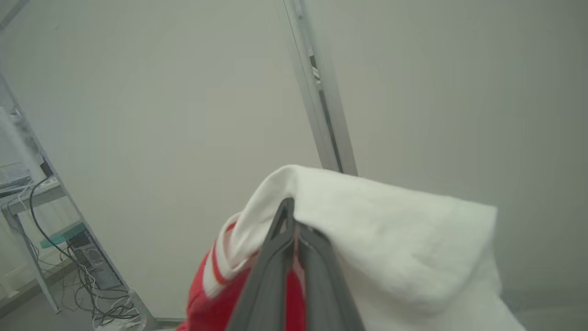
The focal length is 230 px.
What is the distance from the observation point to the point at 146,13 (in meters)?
0.491

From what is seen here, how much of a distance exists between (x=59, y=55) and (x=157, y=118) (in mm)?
326

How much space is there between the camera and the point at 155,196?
678 mm

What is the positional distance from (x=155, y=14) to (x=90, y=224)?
0.756m

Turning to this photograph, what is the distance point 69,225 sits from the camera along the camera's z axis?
1.011 m

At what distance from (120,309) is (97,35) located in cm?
117.2

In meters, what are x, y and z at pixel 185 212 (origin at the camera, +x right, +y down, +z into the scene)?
(-0.321, 0.145, 0.675)

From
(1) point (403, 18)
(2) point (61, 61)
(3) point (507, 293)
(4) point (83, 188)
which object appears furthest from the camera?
(4) point (83, 188)

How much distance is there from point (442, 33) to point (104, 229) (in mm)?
1112

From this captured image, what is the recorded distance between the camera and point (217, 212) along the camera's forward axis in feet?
2.125

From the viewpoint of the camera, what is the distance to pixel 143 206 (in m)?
0.703

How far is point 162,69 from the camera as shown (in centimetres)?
53.3

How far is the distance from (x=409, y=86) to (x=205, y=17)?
44.3 cm

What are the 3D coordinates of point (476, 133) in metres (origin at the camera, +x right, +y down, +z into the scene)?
(0.346, -0.059, 0.416)

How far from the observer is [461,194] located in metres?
0.458

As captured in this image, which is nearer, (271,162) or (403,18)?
(403,18)

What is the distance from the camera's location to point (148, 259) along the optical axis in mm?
797

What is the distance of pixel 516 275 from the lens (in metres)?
0.469

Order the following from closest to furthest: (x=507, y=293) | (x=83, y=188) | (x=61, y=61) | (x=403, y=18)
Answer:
(x=403, y=18) → (x=507, y=293) → (x=61, y=61) → (x=83, y=188)

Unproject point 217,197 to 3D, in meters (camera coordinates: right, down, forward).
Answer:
(-0.210, 0.094, 0.629)

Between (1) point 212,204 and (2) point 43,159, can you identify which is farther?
(2) point 43,159

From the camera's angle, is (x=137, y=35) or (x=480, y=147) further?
(x=137, y=35)

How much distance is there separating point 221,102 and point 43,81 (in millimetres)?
564
